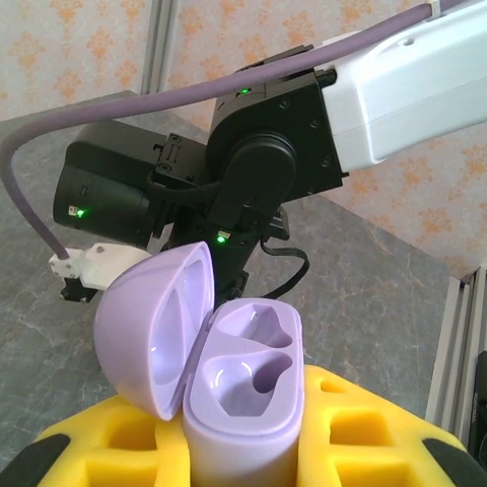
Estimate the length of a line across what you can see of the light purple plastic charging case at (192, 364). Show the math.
Physical span ≈ 3.6 cm
Endpoints: (102, 365), (303, 363)
Span in the image = sqrt((303 - 102)^2 + (365 - 363)^2) = 201 px
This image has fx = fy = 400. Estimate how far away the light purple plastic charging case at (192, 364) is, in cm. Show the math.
Depth = focal length * physical span / span in the image = 400 * 3.6 / 201 = 7.2 cm
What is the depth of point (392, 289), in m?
0.568
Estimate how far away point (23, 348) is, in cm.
35.5
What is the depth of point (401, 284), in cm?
58.5
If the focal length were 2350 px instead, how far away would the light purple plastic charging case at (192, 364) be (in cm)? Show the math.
Depth = focal length * physical span / span in the image = 2350 * 3.6 / 201 = 42.1 cm
